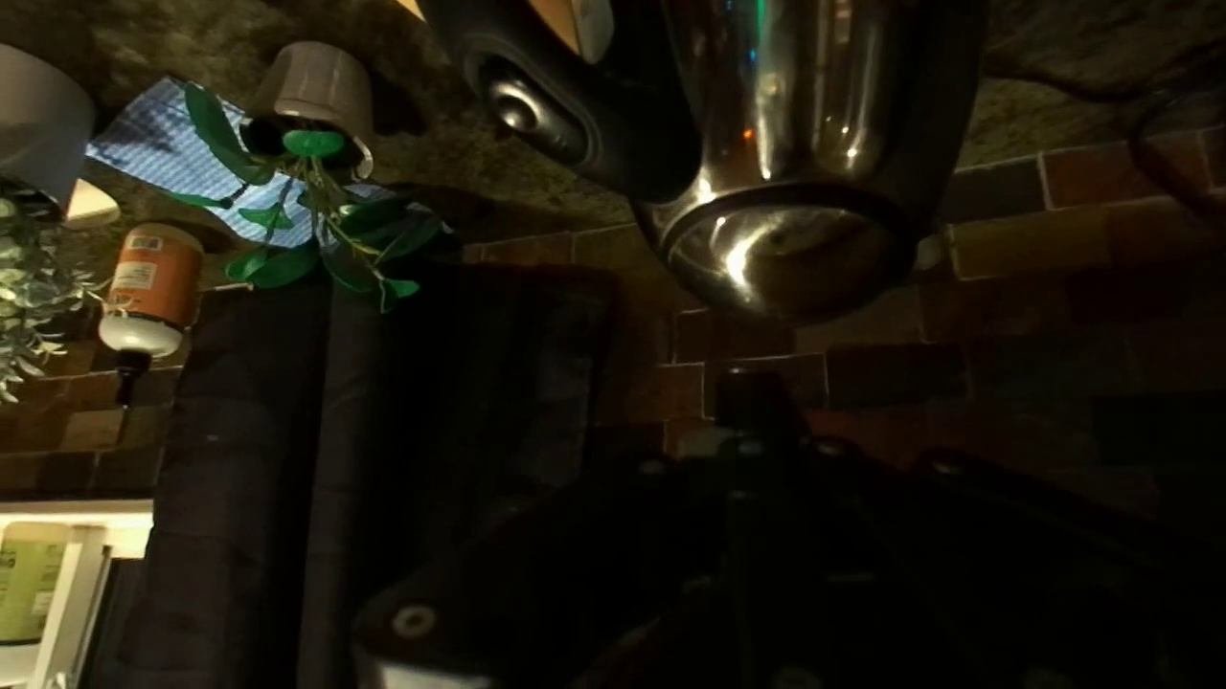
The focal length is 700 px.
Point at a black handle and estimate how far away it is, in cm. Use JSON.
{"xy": [606, 125], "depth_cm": 19.8}
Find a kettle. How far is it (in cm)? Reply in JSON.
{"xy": [768, 113], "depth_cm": 21.4}
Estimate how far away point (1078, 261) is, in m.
0.519
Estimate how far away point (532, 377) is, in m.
0.629
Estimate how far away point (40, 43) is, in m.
0.472
